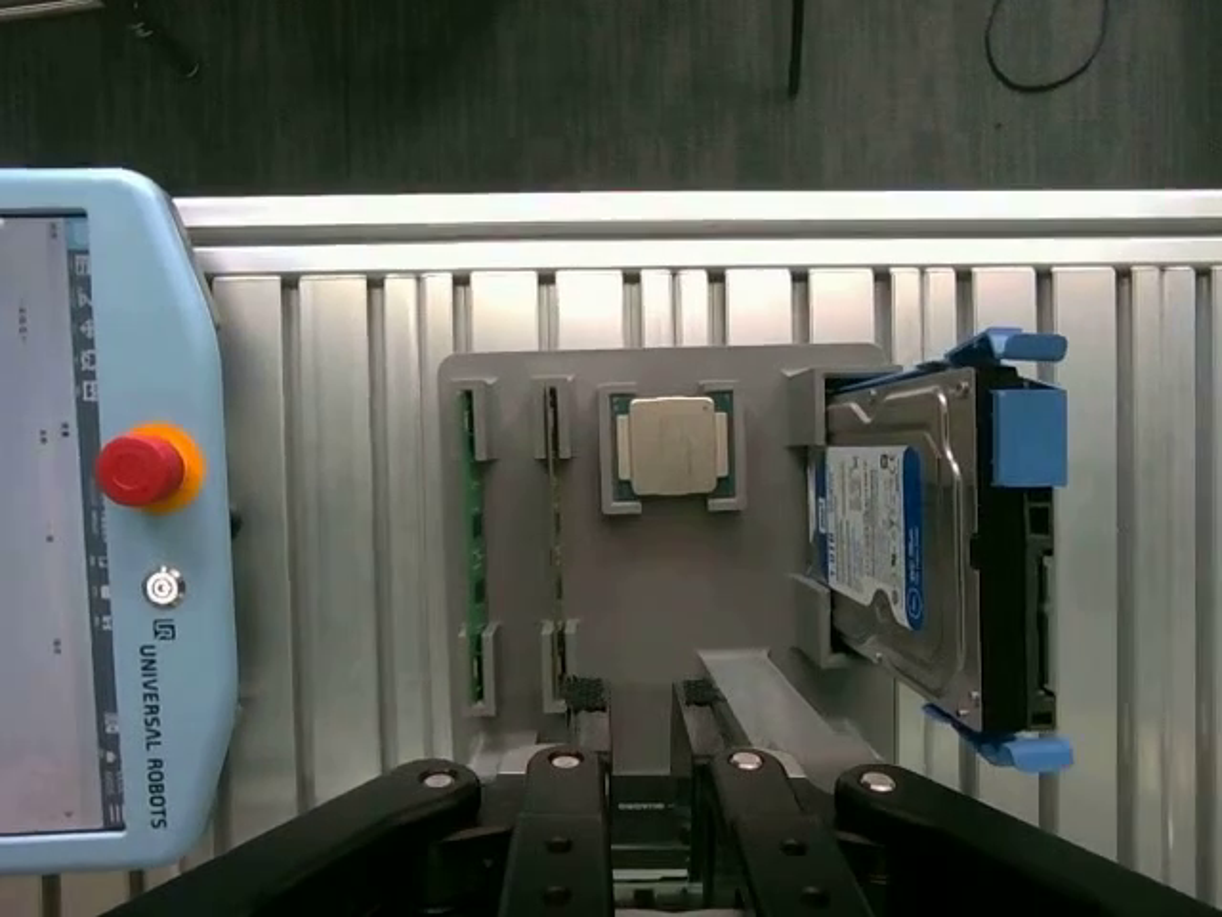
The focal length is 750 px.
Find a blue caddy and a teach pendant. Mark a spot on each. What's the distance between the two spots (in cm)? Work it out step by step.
Blue caddy: at (1030, 440), depth ≈ 19.8 cm
Teach pendant: at (94, 514), depth ≈ 31.3 cm
Offset in the image plane ≈ 33.0 cm
Depth offset = 31.3 - 19.8 = 11.5 cm
Straight-line distance = sqrt(offset in the image plane^2 + depth offset^2) = sqrt(33.0^2 + 11.5^2) = 34.9 cm
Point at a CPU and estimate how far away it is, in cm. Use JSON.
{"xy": [673, 447], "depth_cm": 33.4}
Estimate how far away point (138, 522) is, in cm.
31.0
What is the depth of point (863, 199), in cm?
35.9
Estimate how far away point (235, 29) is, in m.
1.17
